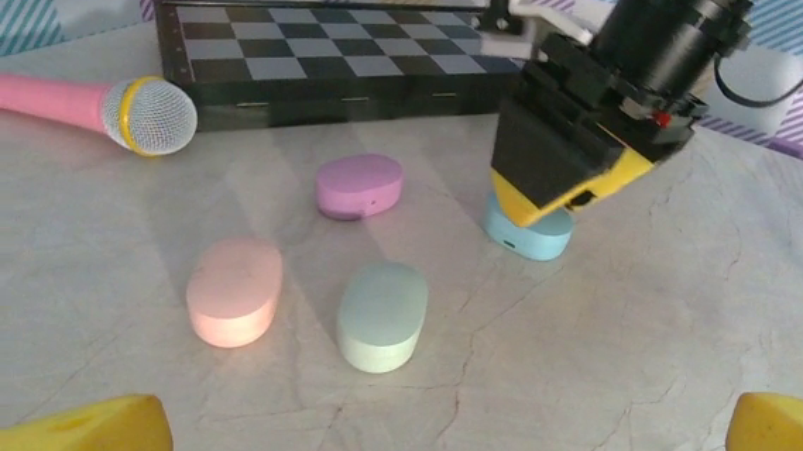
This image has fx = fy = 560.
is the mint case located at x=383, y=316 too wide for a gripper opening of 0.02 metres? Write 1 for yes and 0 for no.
1

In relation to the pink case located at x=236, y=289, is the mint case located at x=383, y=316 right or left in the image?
right

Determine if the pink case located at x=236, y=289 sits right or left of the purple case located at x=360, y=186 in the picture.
left

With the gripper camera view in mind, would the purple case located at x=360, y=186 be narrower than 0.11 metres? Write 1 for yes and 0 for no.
1

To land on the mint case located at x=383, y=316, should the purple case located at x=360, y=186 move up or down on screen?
down

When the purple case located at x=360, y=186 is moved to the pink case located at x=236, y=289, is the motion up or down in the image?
down

